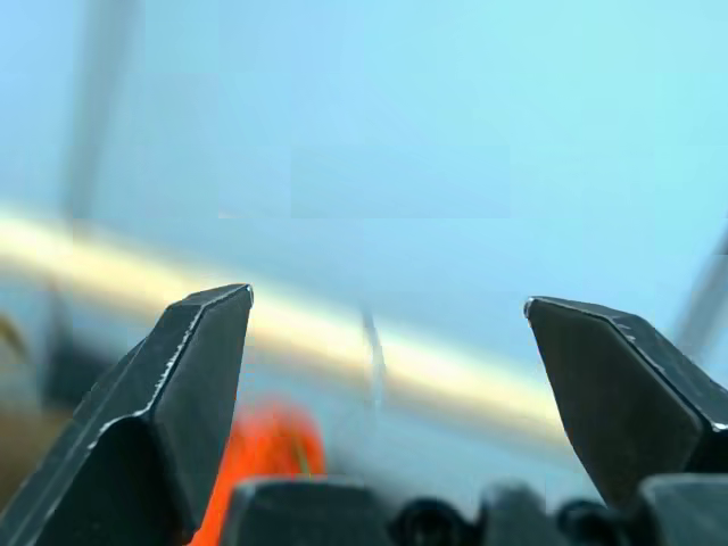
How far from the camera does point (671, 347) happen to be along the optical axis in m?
0.07

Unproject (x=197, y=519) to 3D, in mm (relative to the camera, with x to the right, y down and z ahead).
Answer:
(-25, 38, 69)

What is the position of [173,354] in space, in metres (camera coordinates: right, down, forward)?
(-0.028, 0.012, 0.066)

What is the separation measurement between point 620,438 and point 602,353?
14 mm

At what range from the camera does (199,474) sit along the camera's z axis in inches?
2.76

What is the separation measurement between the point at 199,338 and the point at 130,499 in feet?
0.08

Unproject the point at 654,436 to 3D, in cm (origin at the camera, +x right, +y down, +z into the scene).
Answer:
(4.3, 2.4, 6.6)

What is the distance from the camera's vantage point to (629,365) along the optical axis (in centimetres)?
7.1

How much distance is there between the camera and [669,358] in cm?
6.9

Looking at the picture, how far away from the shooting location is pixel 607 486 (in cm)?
7.3

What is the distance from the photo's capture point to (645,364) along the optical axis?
0.224ft

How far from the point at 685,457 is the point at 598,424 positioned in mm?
17

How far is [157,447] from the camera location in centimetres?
6.0

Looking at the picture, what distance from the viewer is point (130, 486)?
58 millimetres

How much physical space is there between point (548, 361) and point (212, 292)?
0.07m

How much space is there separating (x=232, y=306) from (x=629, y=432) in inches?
2.91

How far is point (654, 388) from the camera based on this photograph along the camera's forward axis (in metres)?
0.07
